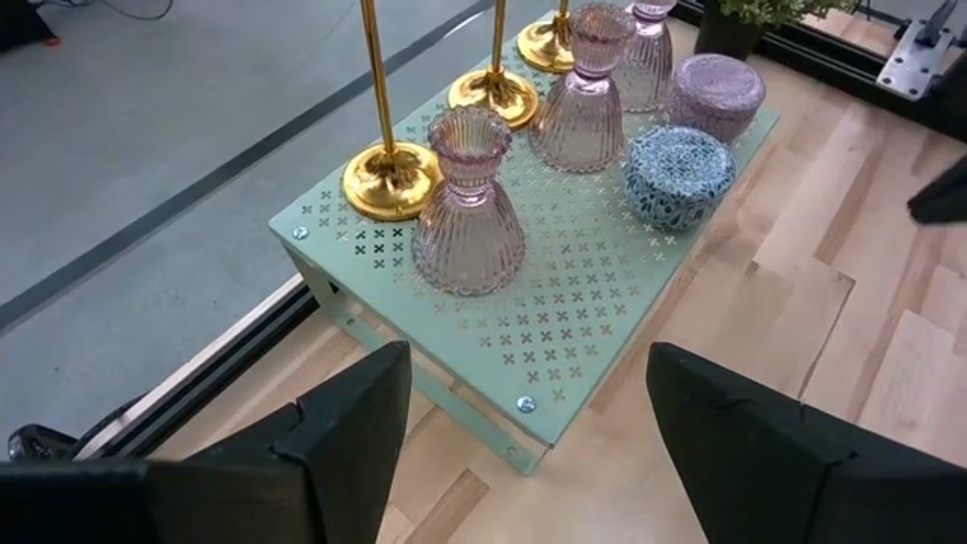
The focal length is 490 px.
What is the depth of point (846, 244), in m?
0.48
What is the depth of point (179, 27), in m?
2.01
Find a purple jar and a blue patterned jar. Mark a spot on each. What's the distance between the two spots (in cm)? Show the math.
Purple jar: pixel (718, 92), depth ≈ 32.4 cm
Blue patterned jar: pixel (682, 173), depth ≈ 28.6 cm
Gap across the image ≈ 7.4 cm
Depth gap = 32.4 − 28.6 = 3.8 cm
Total distance = √(gap across the image² + depth gap²) = √(7.4² + 3.8²) = 8.3 cm
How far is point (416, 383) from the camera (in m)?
0.39
